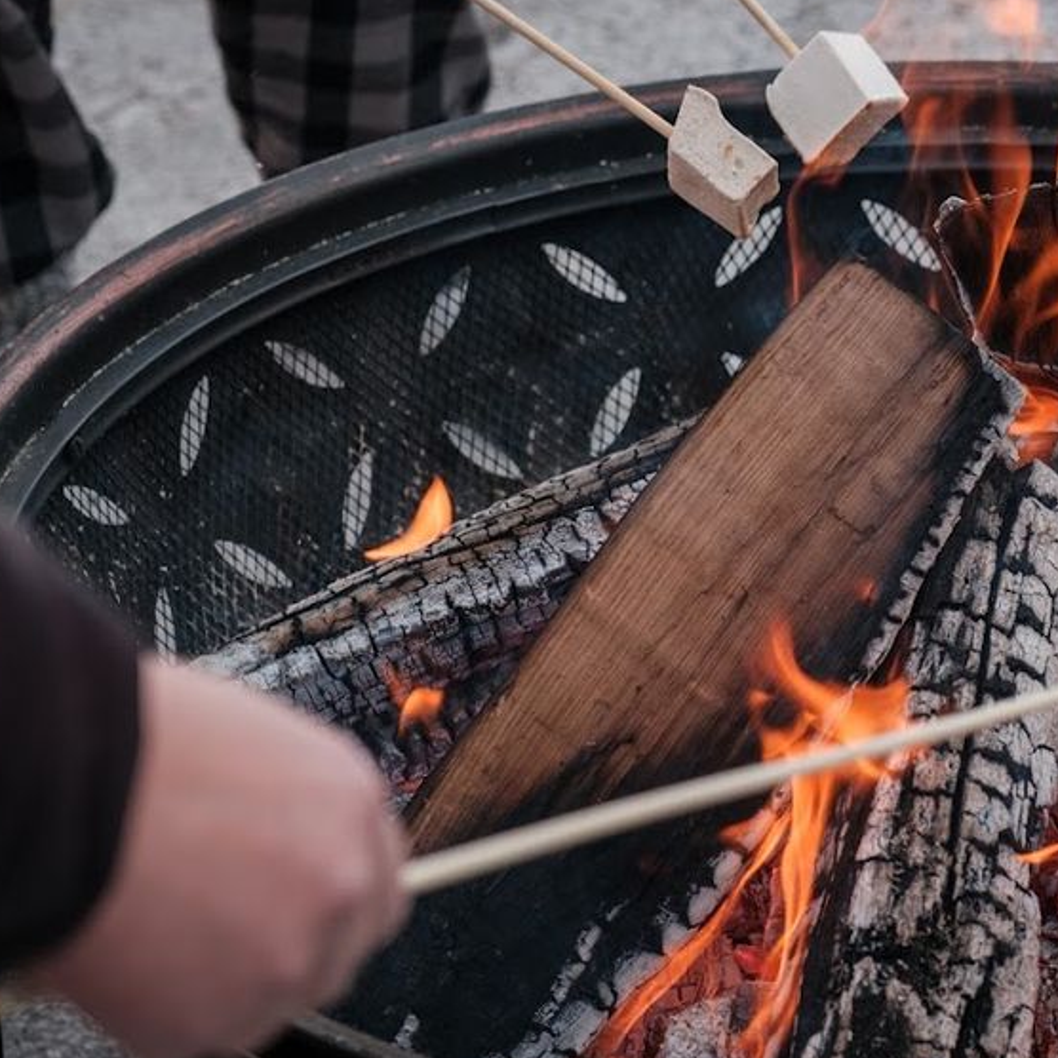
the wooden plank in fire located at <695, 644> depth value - 95.0 cm
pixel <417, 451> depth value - 114.9 cm
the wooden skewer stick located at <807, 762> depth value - 70.2 cm
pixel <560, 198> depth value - 111.7 cm
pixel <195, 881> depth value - 59.7 cm
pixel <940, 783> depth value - 92.6 cm
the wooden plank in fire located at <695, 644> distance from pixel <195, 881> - 36.5 cm
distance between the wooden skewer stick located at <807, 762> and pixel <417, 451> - 48.1 cm
